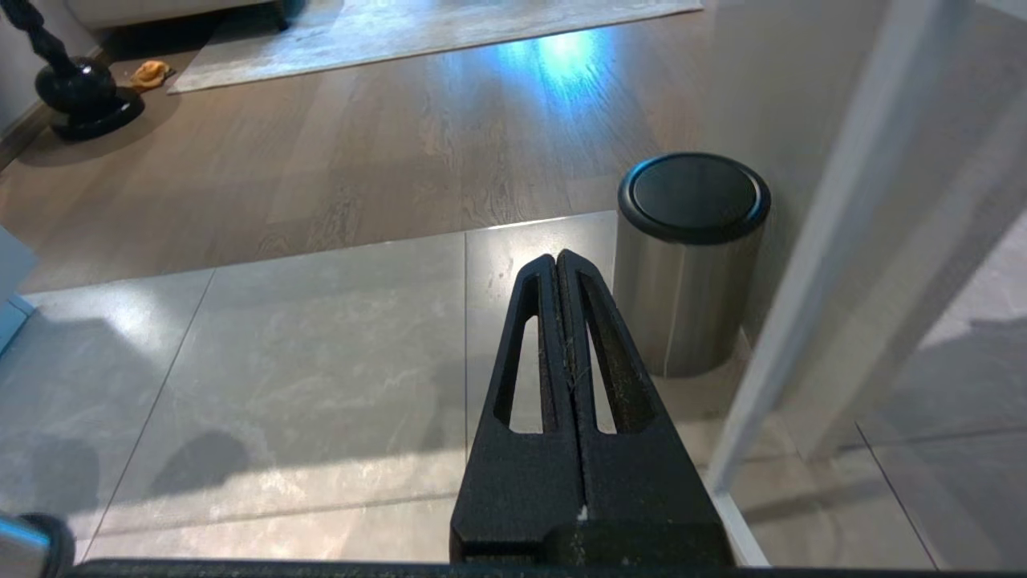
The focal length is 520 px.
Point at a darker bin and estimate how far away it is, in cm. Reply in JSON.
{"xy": [686, 257], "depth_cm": 70.5}
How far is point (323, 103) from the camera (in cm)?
166.9
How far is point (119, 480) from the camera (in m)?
0.880
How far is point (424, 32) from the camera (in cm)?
194.3
